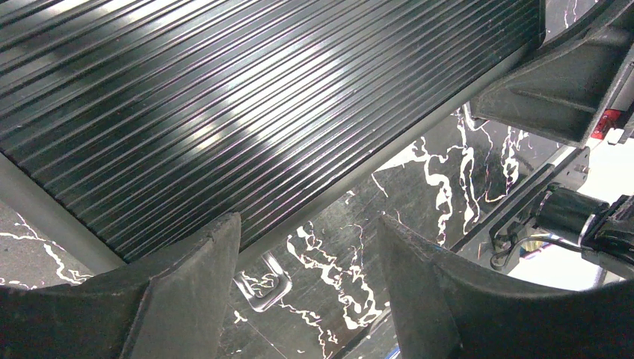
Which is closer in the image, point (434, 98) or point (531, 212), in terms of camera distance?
point (434, 98)

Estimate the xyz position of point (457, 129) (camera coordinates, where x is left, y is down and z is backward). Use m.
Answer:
(-0.137, -0.050, -0.302)

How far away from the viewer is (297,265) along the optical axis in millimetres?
266

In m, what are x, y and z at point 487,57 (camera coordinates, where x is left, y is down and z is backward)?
(-0.106, -0.076, -0.194)

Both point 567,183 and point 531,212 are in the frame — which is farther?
point 567,183

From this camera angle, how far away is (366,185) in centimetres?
27.2

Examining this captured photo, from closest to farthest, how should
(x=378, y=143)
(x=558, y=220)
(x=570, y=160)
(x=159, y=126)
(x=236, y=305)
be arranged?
1. (x=159, y=126)
2. (x=378, y=143)
3. (x=236, y=305)
4. (x=558, y=220)
5. (x=570, y=160)

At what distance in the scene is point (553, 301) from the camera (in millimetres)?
46

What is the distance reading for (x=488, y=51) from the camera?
19.2cm

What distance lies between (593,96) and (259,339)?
295mm

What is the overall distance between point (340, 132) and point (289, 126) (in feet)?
0.093

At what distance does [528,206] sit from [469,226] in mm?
102

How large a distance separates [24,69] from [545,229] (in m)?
0.515

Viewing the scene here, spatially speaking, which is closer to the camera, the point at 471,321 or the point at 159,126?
the point at 471,321

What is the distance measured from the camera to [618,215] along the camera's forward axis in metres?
0.349

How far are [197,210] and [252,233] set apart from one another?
0.030m

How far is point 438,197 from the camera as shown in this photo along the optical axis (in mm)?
325

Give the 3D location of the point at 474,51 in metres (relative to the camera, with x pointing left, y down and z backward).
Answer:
(-0.095, -0.076, -0.187)

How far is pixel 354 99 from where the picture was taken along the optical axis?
0.159 meters

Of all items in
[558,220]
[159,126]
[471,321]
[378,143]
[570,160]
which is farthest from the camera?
[570,160]

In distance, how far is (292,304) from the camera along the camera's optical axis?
280 millimetres

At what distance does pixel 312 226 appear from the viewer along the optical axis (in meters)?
0.259

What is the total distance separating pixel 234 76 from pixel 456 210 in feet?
0.980
